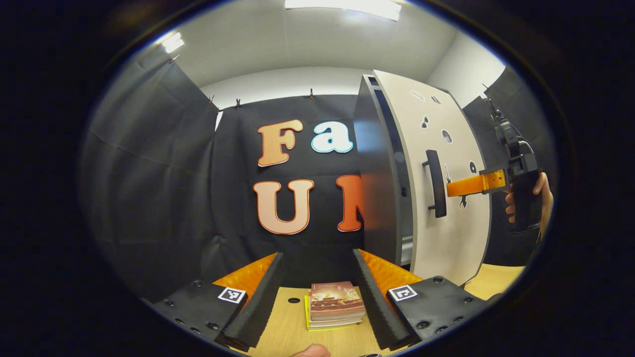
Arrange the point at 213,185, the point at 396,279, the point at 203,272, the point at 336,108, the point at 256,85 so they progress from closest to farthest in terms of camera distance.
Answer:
1. the point at 396,279
2. the point at 203,272
3. the point at 213,185
4. the point at 336,108
5. the point at 256,85

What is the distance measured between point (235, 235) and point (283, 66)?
2534 millimetres

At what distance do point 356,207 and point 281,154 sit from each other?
0.509 meters

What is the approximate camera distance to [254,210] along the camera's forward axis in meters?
0.792

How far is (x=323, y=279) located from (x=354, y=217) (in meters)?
0.410

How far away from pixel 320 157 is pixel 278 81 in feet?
5.595

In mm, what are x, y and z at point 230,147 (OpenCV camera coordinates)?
(-533, -236, 865)

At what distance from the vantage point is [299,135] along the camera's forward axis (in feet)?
2.970

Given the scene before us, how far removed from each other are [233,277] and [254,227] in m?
0.778

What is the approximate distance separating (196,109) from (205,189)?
0.633 m

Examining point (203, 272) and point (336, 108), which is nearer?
point (203, 272)

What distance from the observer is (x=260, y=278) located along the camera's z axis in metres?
0.090

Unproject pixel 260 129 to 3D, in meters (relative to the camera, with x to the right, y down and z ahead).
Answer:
(-0.367, -0.374, 0.937)

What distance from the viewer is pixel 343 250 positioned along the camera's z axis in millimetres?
681

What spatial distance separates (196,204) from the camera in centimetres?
66.5

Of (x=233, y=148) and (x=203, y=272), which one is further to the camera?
(x=233, y=148)

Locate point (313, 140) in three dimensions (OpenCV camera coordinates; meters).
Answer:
(-0.017, -0.258, 0.878)

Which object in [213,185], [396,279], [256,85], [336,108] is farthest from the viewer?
[256,85]

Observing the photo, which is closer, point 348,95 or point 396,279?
point 396,279

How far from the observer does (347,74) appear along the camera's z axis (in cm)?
169.5

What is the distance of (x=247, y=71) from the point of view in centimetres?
177.1

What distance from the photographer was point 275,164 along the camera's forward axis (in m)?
0.836

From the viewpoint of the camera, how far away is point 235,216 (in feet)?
2.588
